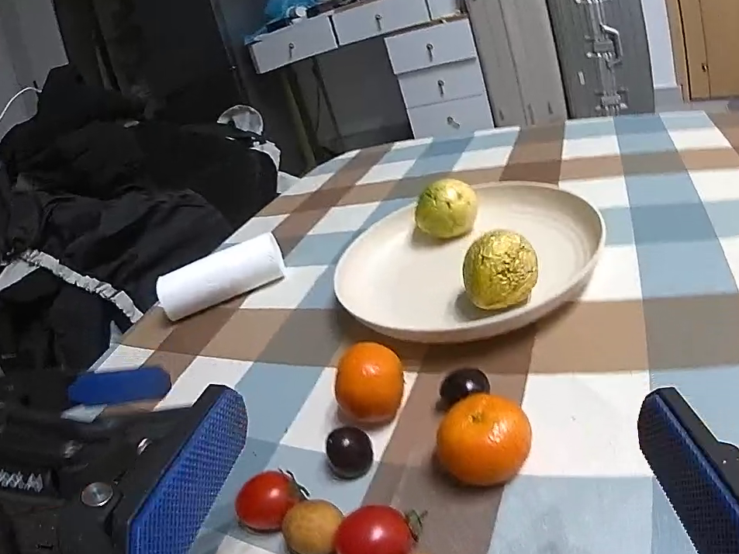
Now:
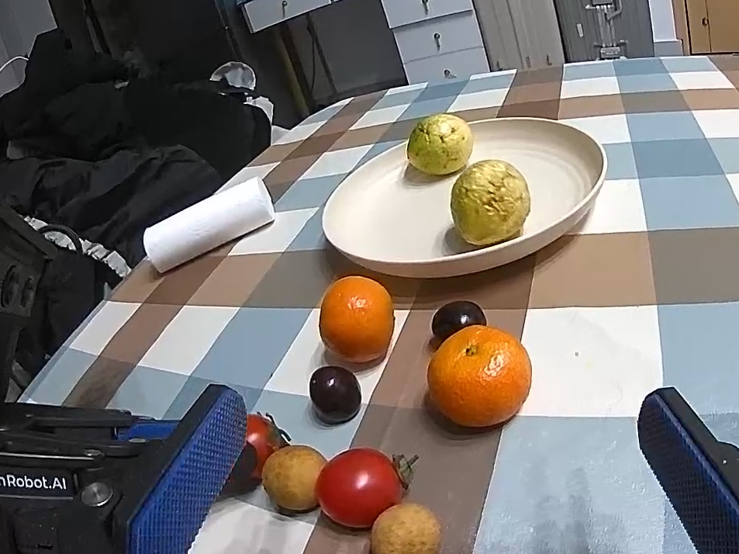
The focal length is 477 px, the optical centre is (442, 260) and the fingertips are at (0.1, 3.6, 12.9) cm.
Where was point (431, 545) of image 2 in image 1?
out of view
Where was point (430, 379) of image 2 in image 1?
[439, 441]
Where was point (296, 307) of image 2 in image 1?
[309, 365]
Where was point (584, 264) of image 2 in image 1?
[582, 330]
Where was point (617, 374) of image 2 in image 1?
[611, 436]
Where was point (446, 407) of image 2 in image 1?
[452, 467]
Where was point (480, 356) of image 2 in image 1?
[485, 423]
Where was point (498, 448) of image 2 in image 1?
[499, 505]
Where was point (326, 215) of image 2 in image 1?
[338, 276]
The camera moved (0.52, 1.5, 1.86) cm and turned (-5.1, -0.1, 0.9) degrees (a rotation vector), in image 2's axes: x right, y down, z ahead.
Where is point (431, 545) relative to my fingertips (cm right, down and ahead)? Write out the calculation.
Match in image 1: out of view, so can't triangulate
Depth ≈ 14.4 cm
Right of the camera ≈ -0.4 cm
Down from the camera ≈ 9.9 cm
From the fingertips = (right, down, depth) - fingertips = (-0.4, 9.9, 14.4) - (0.1, 3.6, 12.9) = (-0.5, 6.3, 1.5) cm
Is that point where the fingertips would close? no
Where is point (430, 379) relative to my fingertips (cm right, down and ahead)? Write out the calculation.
Match in image 1: (439, 441)
Lens distortion: too large to triangulate
Depth ≈ 19.7 cm
Right of the camera = (x - centre x) · depth / focal length = (430 - 442) · 19.7 / 477 = -0.5 cm
Down from the camera = (y - centre y) · depth / focal length = (379 - 260) · 19.7 / 477 = 4.9 cm
From the fingertips = (right, down, depth) - fingertips = (-0.5, 4.9, 19.7) - (0.1, 3.6, 12.9) = (-0.6, 1.3, 6.8) cm
Is that point where the fingertips would close? no
